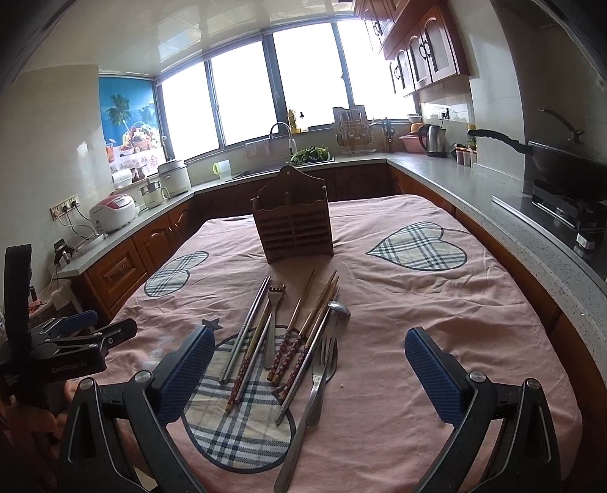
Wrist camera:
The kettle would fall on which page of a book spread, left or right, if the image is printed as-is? right
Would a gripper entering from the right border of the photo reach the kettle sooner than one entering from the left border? yes
